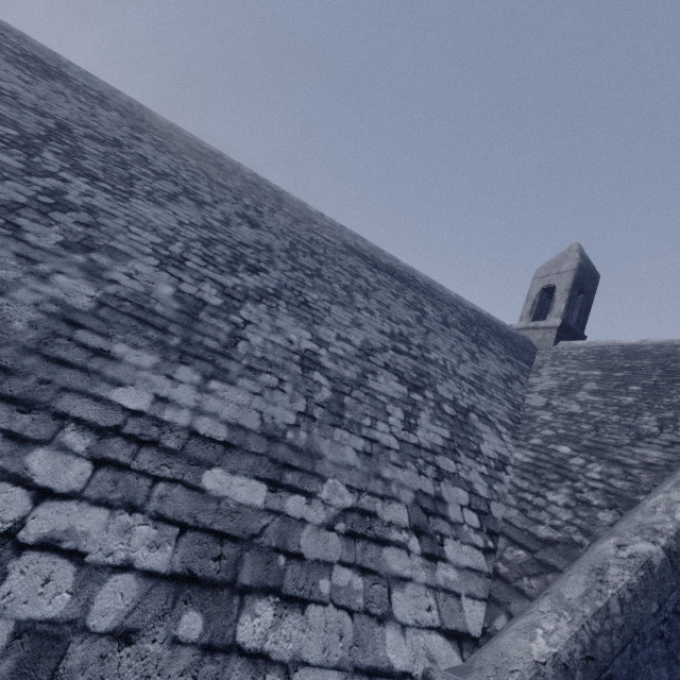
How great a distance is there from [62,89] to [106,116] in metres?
0.86

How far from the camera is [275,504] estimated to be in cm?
289

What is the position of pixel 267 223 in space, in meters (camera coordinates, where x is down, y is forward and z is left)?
(-2.38, 6.95, 1.49)

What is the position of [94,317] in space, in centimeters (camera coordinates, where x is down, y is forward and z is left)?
(-22, 321, 232)

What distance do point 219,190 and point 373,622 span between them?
7280 mm

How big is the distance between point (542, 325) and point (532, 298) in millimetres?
1519

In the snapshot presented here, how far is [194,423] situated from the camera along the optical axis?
301cm

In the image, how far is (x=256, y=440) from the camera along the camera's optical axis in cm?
322

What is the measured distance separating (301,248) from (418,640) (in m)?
6.16

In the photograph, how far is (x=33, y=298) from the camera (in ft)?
9.91

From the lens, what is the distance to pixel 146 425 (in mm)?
2771

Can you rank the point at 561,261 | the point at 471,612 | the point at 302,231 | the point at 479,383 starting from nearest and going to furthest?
the point at 471,612 → the point at 479,383 → the point at 302,231 → the point at 561,261

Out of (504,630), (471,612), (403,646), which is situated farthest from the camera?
(471,612)

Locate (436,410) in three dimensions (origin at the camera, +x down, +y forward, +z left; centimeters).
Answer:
(109, 523, -148)

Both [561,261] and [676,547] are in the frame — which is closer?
[676,547]

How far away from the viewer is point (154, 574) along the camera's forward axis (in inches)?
85.1

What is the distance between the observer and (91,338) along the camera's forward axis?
305 cm

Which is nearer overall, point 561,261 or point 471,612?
point 471,612

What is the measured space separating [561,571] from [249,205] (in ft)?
24.9

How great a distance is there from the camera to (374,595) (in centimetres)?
280

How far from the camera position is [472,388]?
6.44 m

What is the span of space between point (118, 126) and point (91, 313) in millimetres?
5566

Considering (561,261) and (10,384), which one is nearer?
(10,384)
